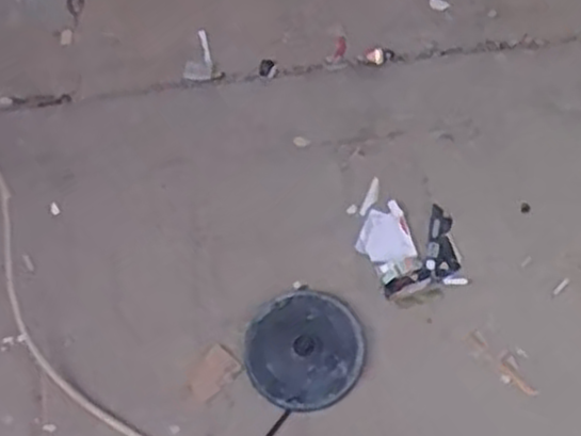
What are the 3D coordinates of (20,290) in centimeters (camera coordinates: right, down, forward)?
(-34.7, 9.3, 113.4)

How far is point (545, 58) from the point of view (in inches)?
47.99

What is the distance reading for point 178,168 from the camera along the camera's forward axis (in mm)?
1196

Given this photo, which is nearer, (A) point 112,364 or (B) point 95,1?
(A) point 112,364

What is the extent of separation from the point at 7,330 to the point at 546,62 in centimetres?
83.0

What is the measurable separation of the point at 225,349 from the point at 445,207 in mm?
349

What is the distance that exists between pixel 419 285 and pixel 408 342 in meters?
0.079

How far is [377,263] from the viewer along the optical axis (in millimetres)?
1124

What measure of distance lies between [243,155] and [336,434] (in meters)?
0.407

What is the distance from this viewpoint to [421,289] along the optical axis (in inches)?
43.75

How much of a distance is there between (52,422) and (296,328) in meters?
0.315

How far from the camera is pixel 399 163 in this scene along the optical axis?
3.865 feet

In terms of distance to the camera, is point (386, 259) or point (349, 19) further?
point (349, 19)

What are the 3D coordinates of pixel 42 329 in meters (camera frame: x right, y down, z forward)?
(-0.314, 0.142, 1.114)

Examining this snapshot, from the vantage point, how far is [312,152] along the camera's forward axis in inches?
46.96

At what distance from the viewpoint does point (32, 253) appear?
45.19 inches

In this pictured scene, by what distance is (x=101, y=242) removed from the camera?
1.158 m

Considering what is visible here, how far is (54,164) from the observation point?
117.8cm

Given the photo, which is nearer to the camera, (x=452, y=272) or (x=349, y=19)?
(x=452, y=272)

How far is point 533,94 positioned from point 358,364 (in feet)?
1.527

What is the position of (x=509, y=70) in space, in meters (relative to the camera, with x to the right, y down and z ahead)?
(0.322, -0.217, 1.217)
